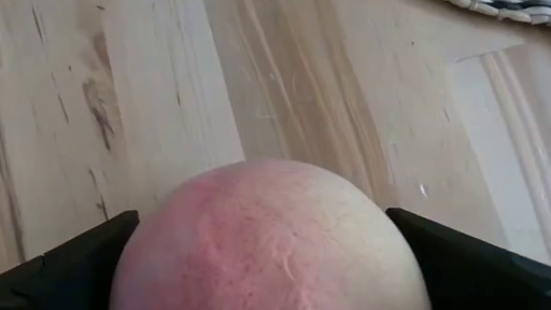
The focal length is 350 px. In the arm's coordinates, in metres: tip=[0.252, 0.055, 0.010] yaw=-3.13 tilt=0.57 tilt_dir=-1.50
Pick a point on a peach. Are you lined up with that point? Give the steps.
Peach: at (270, 261)
Where the gripper would land: (267, 222)
Offset right in the image: about -0.002 m
Offset up in the image: about -0.009 m
Image right, in the arm's axes = (cos(yaw), sin(yaw)) = (cos(-3.13), sin(-3.13)) = (-1.000, -0.012)
Image up, in the arm's axes = (-sin(yaw), cos(yaw)) = (0.012, -1.000)
Move = offset right * image right + offset up * image up = -0.002 * (-1.000, -0.012) + (-0.009) * (0.012, -1.000) = (0.002, 0.009) m
New position = tip + move = (0.252, 0.055) + (0.002, 0.009) = (0.254, 0.064) m
Distance to move = sqrt(0.002^2 + 0.009^2) = 0.009 m
Lined up (within 0.02 m)? 0.009 < 0.02, so yes
